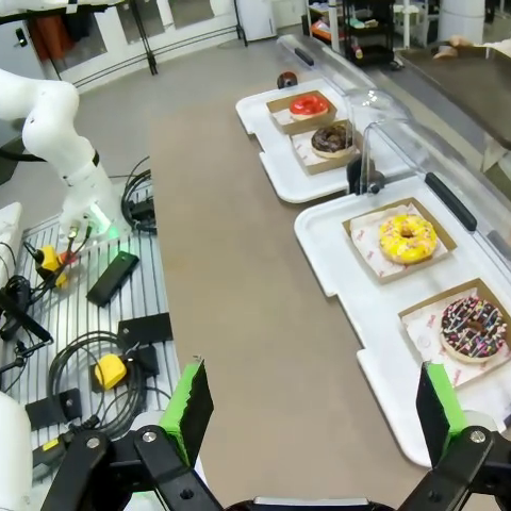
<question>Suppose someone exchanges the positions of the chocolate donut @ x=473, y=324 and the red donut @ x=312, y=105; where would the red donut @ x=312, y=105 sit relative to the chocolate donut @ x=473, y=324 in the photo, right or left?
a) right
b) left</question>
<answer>a)</answer>
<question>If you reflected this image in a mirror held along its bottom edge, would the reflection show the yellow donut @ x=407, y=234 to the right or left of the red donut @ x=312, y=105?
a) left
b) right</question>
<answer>b)</answer>
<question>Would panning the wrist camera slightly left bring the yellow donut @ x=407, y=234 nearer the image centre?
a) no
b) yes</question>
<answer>a)</answer>
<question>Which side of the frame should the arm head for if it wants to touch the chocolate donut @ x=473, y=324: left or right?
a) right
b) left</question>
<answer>a)</answer>
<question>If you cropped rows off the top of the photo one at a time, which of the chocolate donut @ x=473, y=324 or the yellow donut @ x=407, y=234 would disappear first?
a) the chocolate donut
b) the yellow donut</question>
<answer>b)</answer>
